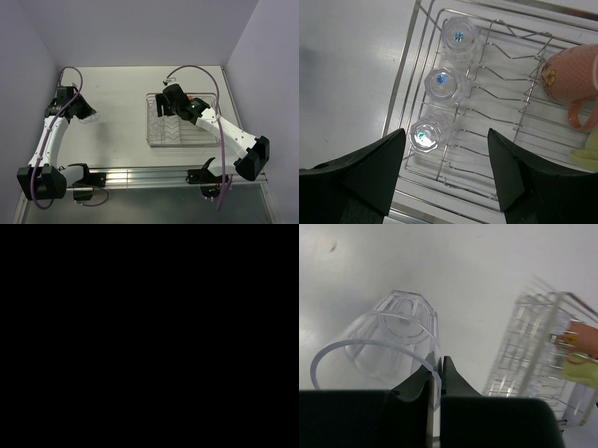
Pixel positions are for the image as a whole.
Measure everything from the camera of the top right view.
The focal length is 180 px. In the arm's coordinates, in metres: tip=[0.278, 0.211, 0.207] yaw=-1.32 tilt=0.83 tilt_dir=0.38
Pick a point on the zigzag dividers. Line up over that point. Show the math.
Zigzag dividers: at (505, 98)
Going straight down, the gripper lands at: (465, 115)
Offset right in the picture ≈ 0.073 m
Offset up in the picture ≈ 0.031 m
Picture right, in the arm's axes = (cos(yaw), sin(yaw)) = (cos(-1.32), sin(-1.32)) = (0.248, -0.969)
Picture up, in the arm's axes = (-sin(yaw), cos(yaw)) = (0.969, 0.248)
Move = offset right * picture right + offset up * picture up = 0.073 * (0.248, -0.969) + 0.031 * (0.969, 0.248) = (0.048, -0.063) m
Target = tip + move = (0.278, 0.211) + (0.048, -0.063) = (0.326, 0.148) m
Distance to move = sqrt(0.048^2 + (-0.063)^2) = 0.079 m
Lined up to begin with (within 0.02 m)? 0.079 >= 0.02, so no
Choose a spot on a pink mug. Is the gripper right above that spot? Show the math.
Pink mug: at (570, 79)
Going straight down, the gripper lands at: (465, 115)
Offset right in the picture ≈ 0.135 m
Offset up in the picture ≈ 0.053 m
Picture right, in the arm's axes = (cos(yaw), sin(yaw)) = (cos(-1.32), sin(-1.32)) = (0.248, -0.969)
Picture up, in the arm's axes = (-sin(yaw), cos(yaw)) = (0.969, 0.248)
Move = offset right * picture right + offset up * picture up = 0.135 * (0.248, -0.969) + 0.053 * (0.969, 0.248) = (0.085, -0.118) m
Target = tip + move = (0.278, 0.211) + (0.085, -0.118) = (0.363, 0.093) m
Distance to move = sqrt(0.085^2 + (-0.118)^2) = 0.145 m
Lined up (within 0.02 m)? 0.145 >= 0.02, so no
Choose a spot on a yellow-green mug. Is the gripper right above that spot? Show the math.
Yellow-green mug: at (586, 156)
Going straight down, the gripper lands at: (465, 115)
Offset right in the picture ≈ 0.183 m
Offset up in the picture ≈ -0.055 m
Picture right, in the arm's axes = (cos(yaw), sin(yaw)) = (cos(-1.32), sin(-1.32)) = (0.248, -0.969)
Picture up, in the arm's axes = (-sin(yaw), cos(yaw)) = (0.969, 0.248)
Move = offset right * picture right + offset up * picture up = 0.183 * (0.248, -0.969) + (-0.055) * (0.969, 0.248) = (-0.008, -0.191) m
Target = tip + move = (0.278, 0.211) + (-0.008, -0.191) = (0.270, 0.020) m
Distance to move = sqrt((-0.008)^2 + (-0.191)^2) = 0.191 m
Lined up (within 0.02 m)? 0.191 >= 0.02, so no
